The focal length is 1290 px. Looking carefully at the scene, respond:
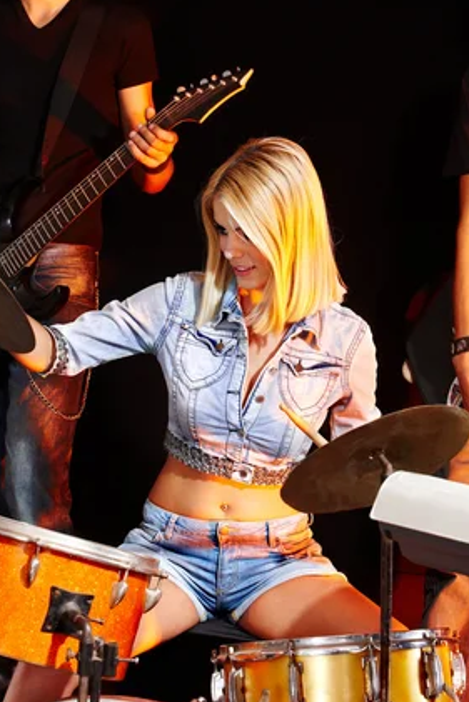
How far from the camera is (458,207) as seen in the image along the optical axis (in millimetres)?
3575

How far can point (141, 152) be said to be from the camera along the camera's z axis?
12.0 feet

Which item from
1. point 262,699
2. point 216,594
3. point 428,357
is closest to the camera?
point 262,699

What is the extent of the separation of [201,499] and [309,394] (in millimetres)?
380

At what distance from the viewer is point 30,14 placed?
3.78 meters

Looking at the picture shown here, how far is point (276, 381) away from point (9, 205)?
1.03m

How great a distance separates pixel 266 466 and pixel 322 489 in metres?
0.71

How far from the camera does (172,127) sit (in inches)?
144

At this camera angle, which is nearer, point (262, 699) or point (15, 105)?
point (262, 699)

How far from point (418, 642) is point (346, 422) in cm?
84

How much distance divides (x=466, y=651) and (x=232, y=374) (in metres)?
1.15

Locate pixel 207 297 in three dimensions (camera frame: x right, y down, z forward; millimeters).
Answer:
(-65, -131, 3158)

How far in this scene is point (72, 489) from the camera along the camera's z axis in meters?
3.88

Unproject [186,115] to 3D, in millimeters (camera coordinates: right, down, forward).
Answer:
(-135, -657, 3608)

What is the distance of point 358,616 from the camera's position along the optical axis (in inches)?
110

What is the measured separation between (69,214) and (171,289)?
1.88ft

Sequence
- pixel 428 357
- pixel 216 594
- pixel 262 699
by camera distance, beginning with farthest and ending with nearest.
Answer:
pixel 428 357 > pixel 216 594 > pixel 262 699

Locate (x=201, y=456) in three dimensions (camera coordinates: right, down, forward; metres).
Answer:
(-0.08, 0.25, 3.10)

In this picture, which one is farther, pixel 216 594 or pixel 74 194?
pixel 74 194

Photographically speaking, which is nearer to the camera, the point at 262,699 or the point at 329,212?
the point at 262,699

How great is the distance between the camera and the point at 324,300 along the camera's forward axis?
3.18 m

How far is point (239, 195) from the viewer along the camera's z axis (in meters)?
3.06

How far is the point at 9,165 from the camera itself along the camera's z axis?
12.4 ft
